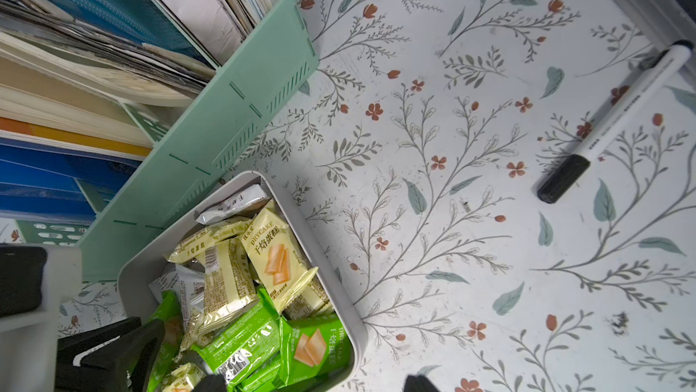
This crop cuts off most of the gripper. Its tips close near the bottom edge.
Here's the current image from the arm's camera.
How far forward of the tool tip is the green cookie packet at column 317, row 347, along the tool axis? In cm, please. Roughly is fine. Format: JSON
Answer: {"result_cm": 11}
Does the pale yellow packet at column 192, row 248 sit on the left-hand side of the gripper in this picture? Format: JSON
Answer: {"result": true}
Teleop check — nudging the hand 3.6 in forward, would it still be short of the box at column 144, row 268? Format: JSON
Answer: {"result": true}
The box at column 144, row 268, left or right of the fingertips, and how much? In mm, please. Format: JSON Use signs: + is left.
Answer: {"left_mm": 184}
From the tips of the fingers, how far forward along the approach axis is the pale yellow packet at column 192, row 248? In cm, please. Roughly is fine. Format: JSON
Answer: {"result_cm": 17}
